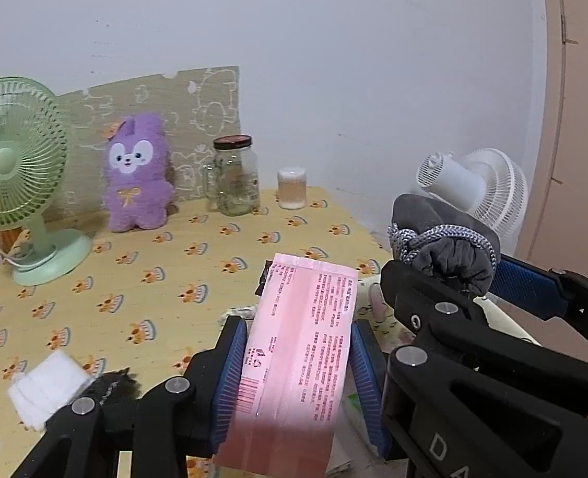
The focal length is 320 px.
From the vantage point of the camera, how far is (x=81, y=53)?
1.486ft

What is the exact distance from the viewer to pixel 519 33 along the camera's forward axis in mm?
696

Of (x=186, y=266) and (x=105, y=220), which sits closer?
(x=186, y=266)

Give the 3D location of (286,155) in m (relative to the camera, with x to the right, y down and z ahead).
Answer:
(-0.016, -0.184, 0.697)

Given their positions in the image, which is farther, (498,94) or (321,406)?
(498,94)

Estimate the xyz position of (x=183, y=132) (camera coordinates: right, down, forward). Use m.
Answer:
(-0.225, -0.217, 0.606)

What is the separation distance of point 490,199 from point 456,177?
4.01 inches

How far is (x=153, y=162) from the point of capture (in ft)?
1.737

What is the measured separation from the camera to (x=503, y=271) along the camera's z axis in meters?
0.118

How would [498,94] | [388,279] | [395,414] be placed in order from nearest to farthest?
[395,414], [388,279], [498,94]

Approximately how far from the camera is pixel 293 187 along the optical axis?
1.964 ft

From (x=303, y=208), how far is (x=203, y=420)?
1.830 ft

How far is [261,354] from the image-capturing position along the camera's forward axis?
0.110 meters

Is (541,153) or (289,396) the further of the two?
(541,153)

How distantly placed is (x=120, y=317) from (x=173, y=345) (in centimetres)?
9.2

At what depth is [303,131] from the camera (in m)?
0.682

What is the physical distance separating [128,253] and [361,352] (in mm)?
481

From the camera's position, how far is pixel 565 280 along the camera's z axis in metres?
0.095

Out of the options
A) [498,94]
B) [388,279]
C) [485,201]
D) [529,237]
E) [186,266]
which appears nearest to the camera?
[388,279]

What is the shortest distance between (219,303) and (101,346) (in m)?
0.152

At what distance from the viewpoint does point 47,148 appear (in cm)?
33.7

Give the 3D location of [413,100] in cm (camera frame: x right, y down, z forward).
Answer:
(30.1, -35.0, 72.1)

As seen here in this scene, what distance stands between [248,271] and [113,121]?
42.9cm
